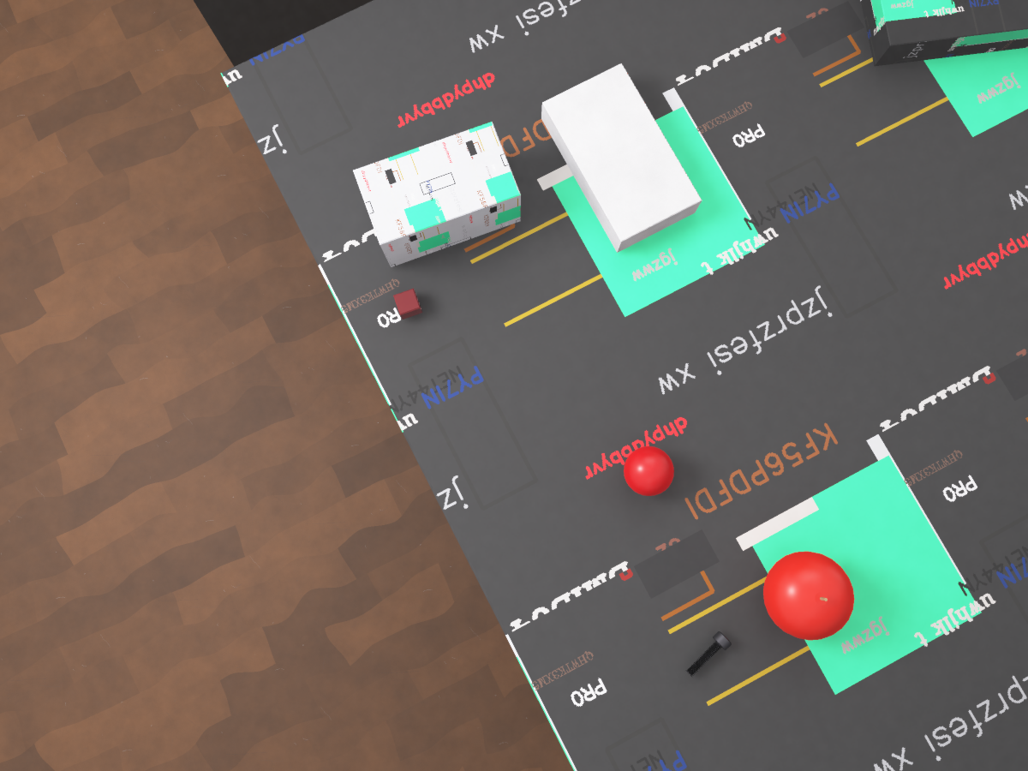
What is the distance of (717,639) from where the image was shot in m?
0.752

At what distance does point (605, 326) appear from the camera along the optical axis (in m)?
0.808

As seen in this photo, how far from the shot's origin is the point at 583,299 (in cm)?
81.2

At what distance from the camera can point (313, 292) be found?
1.460 metres

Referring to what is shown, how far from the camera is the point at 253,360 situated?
4.733 feet

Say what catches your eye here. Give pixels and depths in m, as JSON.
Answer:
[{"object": "bolt", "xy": [710, 651], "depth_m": 0.754}, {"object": "ball", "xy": [648, 471], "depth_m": 0.745}]

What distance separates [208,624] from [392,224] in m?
0.887

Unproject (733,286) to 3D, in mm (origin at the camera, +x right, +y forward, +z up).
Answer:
(201, 813, 91)

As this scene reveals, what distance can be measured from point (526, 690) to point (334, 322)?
0.656 metres

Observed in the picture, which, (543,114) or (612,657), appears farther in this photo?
(543,114)

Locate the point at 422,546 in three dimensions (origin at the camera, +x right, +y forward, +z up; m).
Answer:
(-0.143, 1.396, -0.252)

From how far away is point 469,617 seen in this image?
1.379m

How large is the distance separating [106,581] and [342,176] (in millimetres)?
889

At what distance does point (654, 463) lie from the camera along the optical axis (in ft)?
2.449

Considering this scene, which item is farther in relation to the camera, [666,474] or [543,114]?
[543,114]

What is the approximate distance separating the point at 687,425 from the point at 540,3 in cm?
42.9

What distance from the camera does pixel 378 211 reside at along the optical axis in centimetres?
75.4
